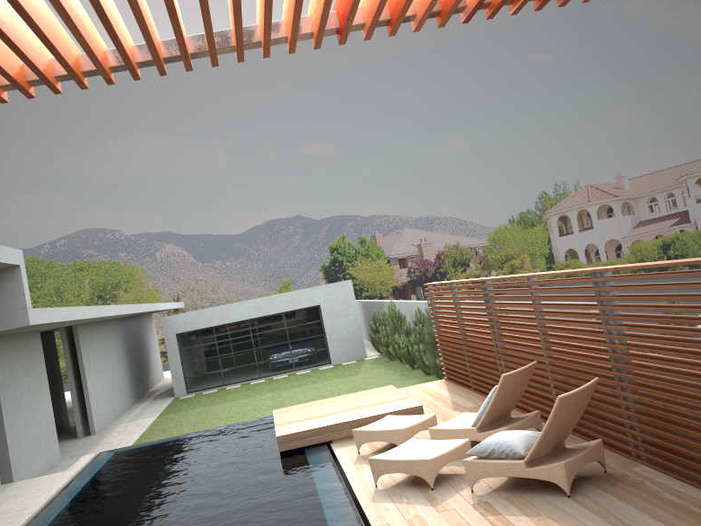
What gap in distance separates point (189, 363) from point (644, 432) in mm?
22134

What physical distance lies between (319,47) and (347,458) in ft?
23.1

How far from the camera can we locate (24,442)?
15237 millimetres

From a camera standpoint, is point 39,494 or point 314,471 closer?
point 314,471

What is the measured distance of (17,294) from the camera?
11.8 meters

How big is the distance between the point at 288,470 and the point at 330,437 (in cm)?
119

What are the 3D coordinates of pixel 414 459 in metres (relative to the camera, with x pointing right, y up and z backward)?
(0.60, -1.86, -7.71)

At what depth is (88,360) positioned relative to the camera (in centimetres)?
2190

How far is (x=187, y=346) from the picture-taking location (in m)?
27.6

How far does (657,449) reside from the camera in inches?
269

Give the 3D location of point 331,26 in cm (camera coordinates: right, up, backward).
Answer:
(-8, 99, -329)

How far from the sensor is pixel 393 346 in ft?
77.7

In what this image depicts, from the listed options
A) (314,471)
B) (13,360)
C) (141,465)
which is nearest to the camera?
(314,471)

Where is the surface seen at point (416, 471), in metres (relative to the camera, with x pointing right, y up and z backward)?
(0.62, -1.98, -7.70)

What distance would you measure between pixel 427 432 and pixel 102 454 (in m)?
6.25

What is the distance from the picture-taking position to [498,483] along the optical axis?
7425 mm

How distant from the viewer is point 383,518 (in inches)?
277

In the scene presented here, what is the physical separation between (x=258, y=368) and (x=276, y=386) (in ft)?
11.4

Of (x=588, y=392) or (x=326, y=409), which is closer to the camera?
(x=588, y=392)

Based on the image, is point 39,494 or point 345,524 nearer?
point 345,524

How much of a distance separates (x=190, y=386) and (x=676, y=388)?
2300 cm

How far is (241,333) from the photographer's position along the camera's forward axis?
2785cm

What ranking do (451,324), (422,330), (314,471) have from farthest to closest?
(422,330) → (451,324) → (314,471)
